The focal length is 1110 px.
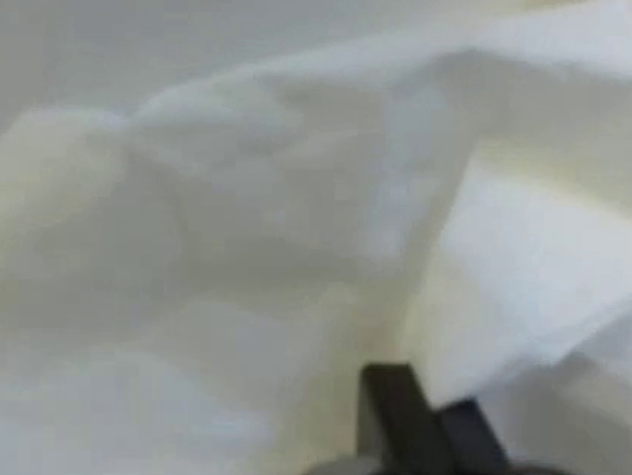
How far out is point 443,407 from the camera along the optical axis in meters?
0.15

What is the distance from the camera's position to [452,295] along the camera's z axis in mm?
164

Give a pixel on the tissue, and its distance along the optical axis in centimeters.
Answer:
(184, 270), 17.4 centimeters

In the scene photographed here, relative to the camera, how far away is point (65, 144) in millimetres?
172

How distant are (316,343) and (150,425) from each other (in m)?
0.03

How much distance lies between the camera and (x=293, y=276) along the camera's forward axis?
17.5 centimetres

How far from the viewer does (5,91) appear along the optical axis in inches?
6.87

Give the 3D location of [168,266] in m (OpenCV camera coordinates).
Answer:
(-0.023, 0.005, 0.174)

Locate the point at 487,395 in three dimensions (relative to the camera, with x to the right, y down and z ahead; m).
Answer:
(0.026, 0.024, 0.170)

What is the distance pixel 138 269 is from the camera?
17.4 cm

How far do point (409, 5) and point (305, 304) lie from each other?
0.05 metres

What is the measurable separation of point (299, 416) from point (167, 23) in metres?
0.07

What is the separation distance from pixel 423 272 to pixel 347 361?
0.062 feet

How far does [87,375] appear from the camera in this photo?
0.582 ft

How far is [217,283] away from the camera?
0.18 meters
